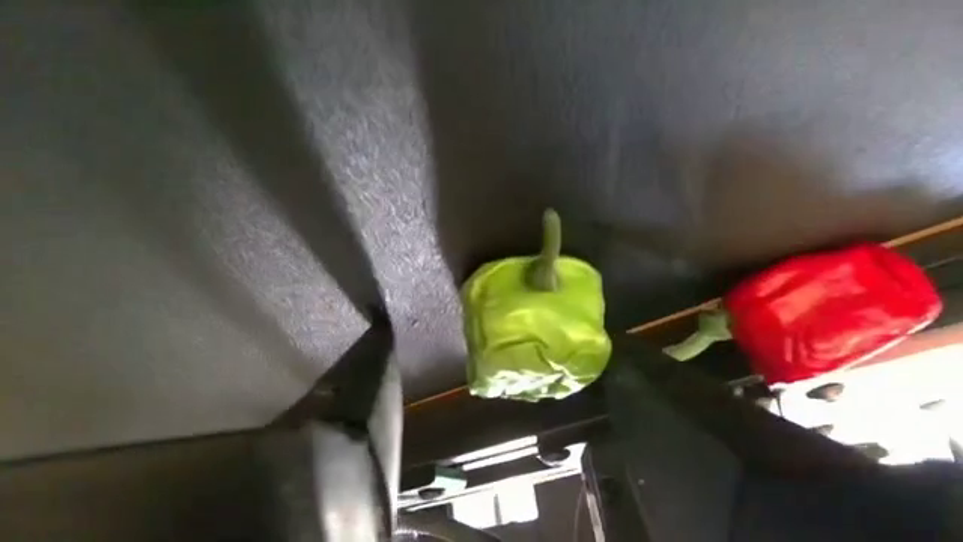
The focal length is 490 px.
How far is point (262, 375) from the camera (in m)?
0.119
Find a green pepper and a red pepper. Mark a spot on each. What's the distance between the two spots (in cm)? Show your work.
Green pepper: at (534, 322), depth: about 8.1 cm
Red pepper: at (828, 307), depth: about 9.1 cm
Offset in the image plane: about 5.6 cm
Depth offset = 9.1 - 8.1 = 1.0 cm
Total distance = sqrt(offset in the image plane^2 + depth offset^2) = sqrt(5.6^2 + 1.0^2) = 5.7 cm
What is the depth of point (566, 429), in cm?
12.8
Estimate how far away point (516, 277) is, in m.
0.083
